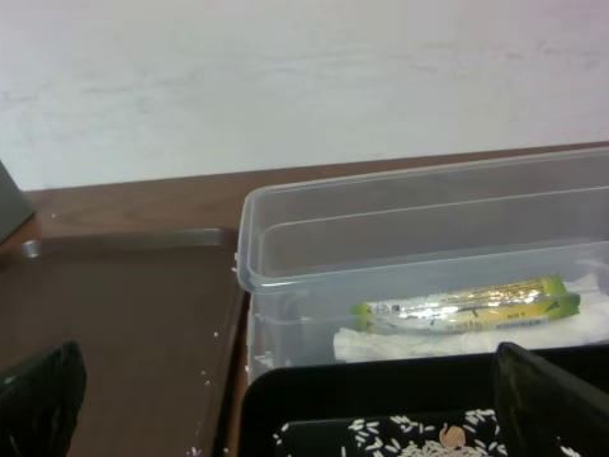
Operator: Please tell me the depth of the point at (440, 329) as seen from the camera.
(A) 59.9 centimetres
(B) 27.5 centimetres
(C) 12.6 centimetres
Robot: B
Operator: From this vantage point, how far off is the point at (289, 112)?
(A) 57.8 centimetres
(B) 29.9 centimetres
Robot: A
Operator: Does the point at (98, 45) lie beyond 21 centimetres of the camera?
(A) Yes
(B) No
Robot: A
